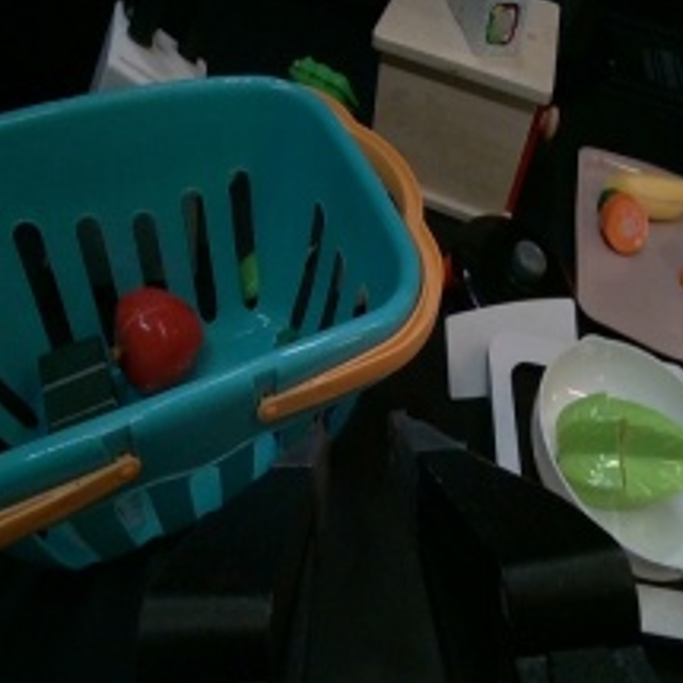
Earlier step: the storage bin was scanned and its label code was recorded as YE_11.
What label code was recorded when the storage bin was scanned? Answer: The recorded label code was YE_11.
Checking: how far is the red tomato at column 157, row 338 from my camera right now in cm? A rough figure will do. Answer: around 29 centimeters
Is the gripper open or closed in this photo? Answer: The gripper is open, with a gap between its two jaws.
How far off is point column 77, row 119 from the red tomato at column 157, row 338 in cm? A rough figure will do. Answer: around 9 centimeters
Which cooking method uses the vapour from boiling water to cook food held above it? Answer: Steaming
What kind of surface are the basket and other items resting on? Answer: They are resting on a dark, nearly black surface.
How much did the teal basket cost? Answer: Can't tell from the photo.
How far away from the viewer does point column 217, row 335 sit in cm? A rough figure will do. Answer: around 34 centimeters
